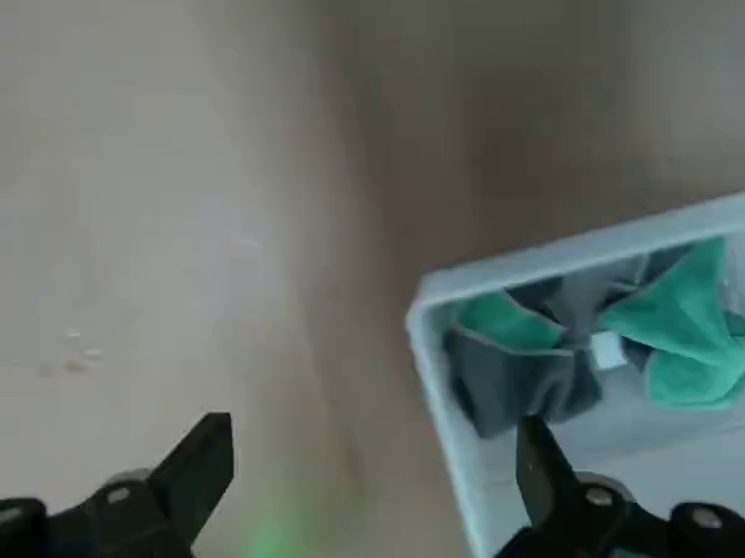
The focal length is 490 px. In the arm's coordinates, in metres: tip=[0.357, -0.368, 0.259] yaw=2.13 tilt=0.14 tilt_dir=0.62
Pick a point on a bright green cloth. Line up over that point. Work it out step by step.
Bright green cloth: pixel (706, 354)
Spot straight below the gripper: (396, 241)
Error right in the picture ≈ 0.238 m
Error up in the picture ≈ -0.074 m
Picture right, in the arm's axes = (cos(yaw), sin(yaw)) = (cos(2.13), sin(2.13)) = (-0.531, 0.848)
Picture up, in the arm's axes = (-sin(yaw), cos(yaw)) = (-0.848, -0.531)
Move = error right * picture right + error up * picture up = 0.238 * (-0.531, 0.848) + (-0.074) * (-0.848, -0.531) = (-0.064, 0.241) m
New position = tip + move = (0.357, -0.368) + (-0.064, 0.241) = (0.293, -0.127) m
Distance to move = sqrt((-0.064)^2 + 0.241^2) = 0.249 m
Lined up before moving (within 0.02 m)? 0.249 >= 0.02, so no
